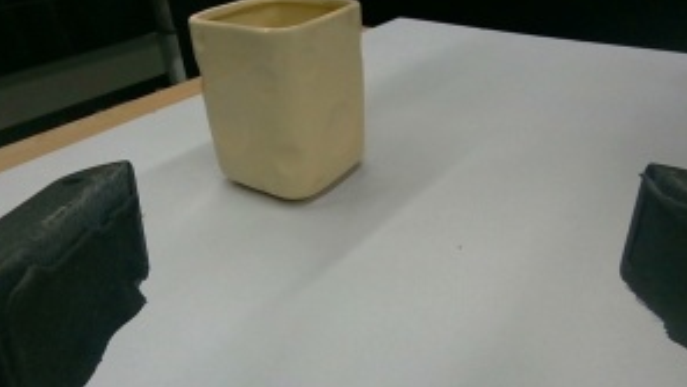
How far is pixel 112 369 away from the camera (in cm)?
21.1

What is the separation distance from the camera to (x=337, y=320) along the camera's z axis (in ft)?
0.76

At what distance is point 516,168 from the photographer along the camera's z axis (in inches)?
13.46

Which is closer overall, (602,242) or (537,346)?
(537,346)

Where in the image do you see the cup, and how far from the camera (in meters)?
[279,91], 0.273 meters

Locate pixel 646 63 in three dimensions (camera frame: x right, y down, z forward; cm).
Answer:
(30.1, -12.9, 49.6)

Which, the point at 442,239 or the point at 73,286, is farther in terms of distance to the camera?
the point at 442,239

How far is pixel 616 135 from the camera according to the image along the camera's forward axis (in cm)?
37.3

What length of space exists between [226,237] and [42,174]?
0.584 ft

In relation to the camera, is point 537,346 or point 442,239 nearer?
point 537,346

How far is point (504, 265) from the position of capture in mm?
258

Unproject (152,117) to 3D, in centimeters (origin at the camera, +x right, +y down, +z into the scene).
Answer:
(-17.3, -6.9, 45.4)

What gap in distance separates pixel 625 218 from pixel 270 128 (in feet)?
0.69

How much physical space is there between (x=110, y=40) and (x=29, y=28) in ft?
0.88

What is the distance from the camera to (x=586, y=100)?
430 millimetres

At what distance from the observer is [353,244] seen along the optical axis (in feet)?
0.92

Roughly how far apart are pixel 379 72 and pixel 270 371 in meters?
0.37

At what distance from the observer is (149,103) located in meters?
0.54
